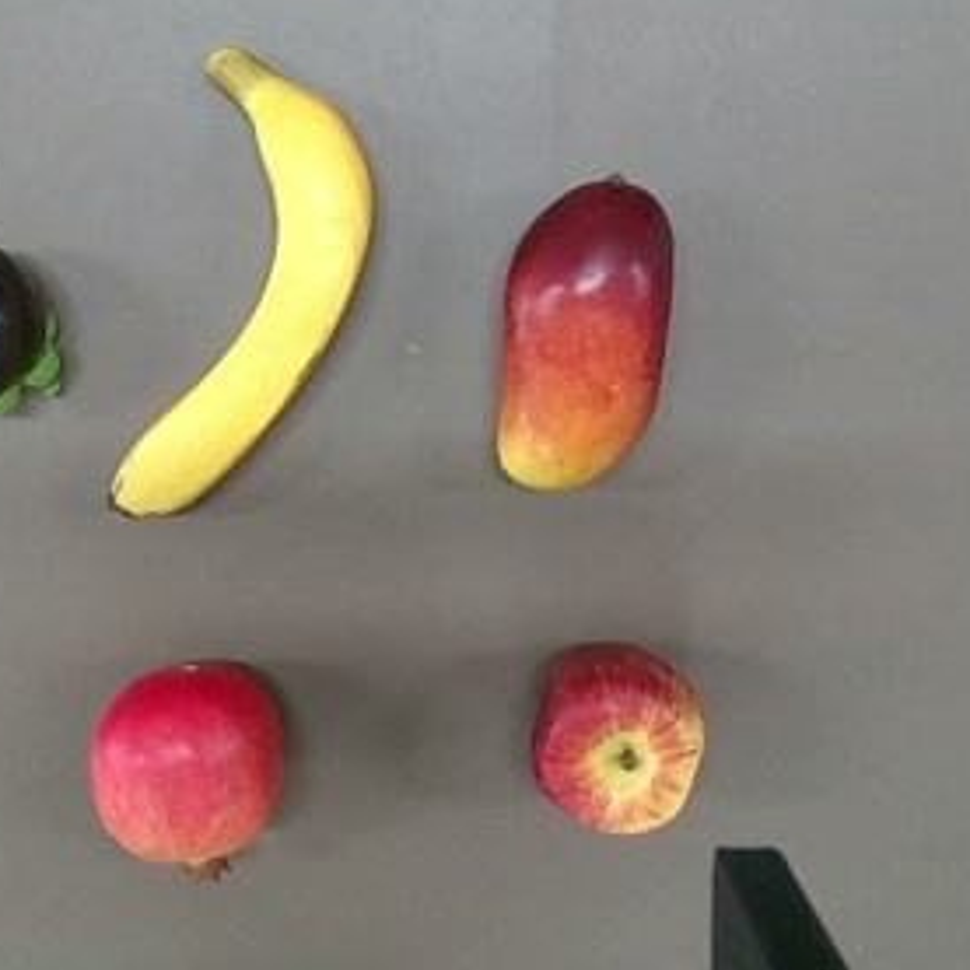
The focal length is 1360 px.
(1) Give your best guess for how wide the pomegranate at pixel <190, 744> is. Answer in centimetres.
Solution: 7.3 cm.
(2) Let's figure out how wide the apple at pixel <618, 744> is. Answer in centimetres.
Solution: 6.4 cm.
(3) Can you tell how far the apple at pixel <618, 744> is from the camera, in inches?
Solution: 20.4 in.
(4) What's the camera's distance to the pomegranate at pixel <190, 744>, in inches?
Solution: 20.5 in.
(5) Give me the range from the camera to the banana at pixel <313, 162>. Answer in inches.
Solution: 20.3 in.
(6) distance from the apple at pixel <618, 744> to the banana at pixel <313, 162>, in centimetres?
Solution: 25.0 cm.
